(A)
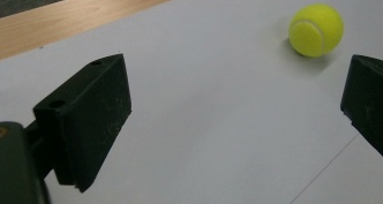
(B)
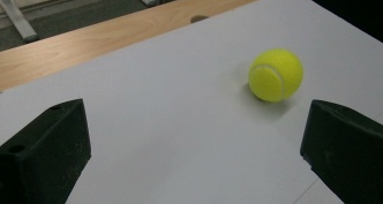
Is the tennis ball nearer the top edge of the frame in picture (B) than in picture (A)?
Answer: No.
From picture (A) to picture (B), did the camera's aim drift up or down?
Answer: Up.
